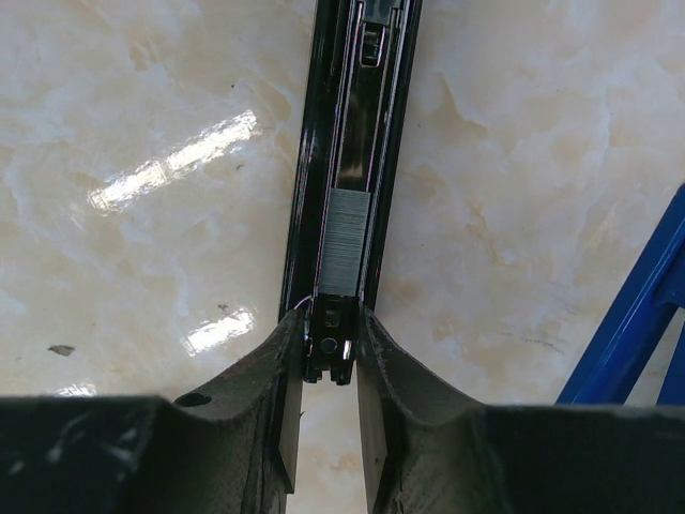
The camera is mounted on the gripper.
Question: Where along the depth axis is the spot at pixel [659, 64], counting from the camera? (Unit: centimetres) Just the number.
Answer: 15.0

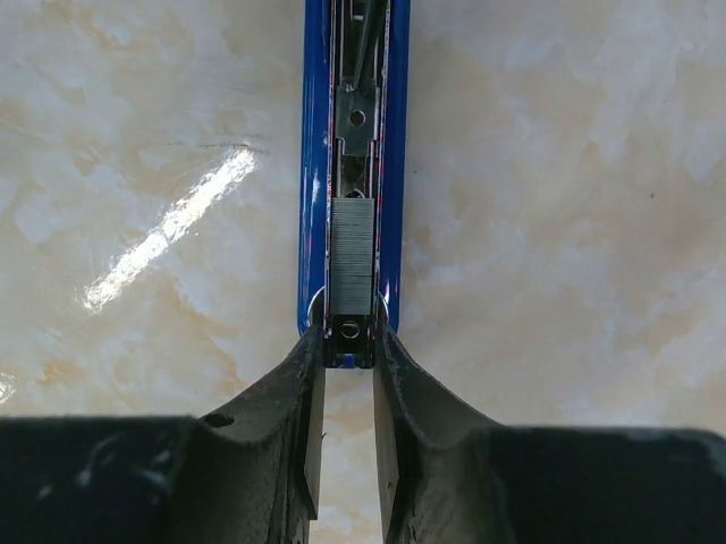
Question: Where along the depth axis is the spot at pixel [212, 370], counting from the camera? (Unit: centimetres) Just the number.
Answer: 16.6

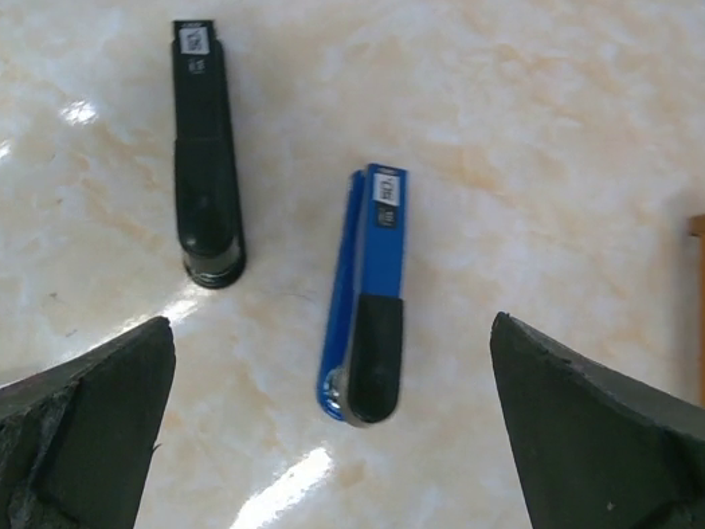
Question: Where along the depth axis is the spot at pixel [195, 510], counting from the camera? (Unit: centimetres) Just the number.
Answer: 29.9

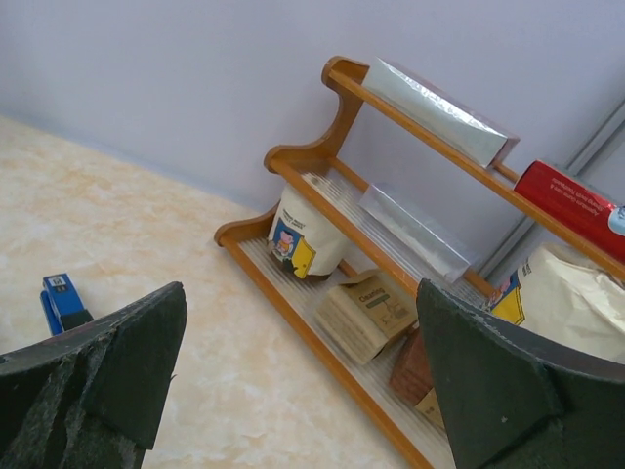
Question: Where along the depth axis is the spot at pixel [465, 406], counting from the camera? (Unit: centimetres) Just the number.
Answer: 10.5

